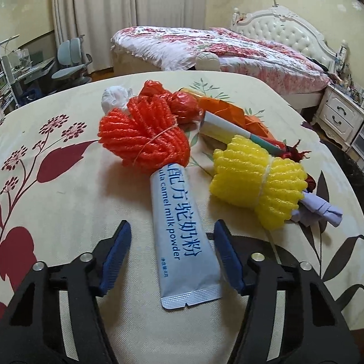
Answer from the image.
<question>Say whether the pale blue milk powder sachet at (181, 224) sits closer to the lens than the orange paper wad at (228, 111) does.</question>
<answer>Yep</answer>
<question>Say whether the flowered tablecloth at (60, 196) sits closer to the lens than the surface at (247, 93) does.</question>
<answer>Yep</answer>
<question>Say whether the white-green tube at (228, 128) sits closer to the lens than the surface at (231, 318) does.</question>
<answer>Nope</answer>
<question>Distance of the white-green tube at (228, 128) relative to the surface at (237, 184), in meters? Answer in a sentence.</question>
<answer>The distance from the surface at (237, 184) to the white-green tube at (228, 128) is 0.051 m.</answer>
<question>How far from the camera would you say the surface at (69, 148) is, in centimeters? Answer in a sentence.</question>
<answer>In camera coordinates, the surface at (69, 148) has a depth of 17.1 cm.</answer>
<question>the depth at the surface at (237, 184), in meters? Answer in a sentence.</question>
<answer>Along the camera's viewing axis, the surface at (237, 184) is 0.114 m out.</answer>
